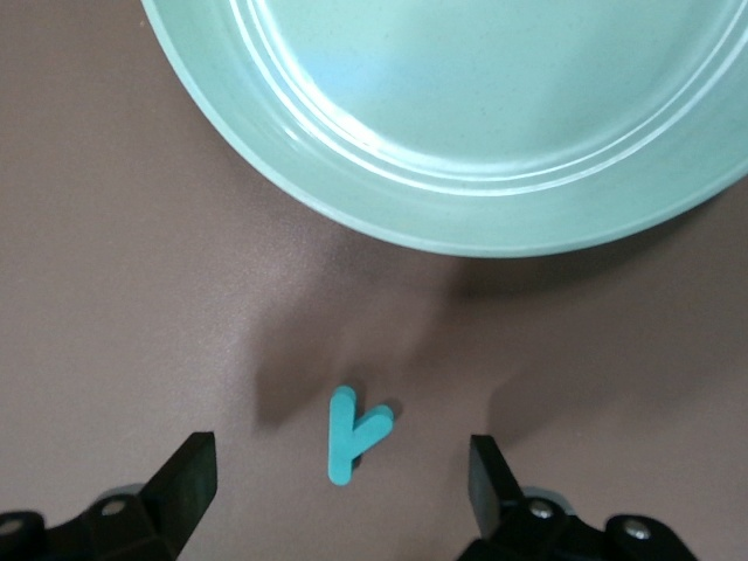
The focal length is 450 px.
In the photo, the green plate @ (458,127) is found to the right of the gripper.
The gripper's vertical error to the green plate, expressed in its own frame, is 10.9cm up.
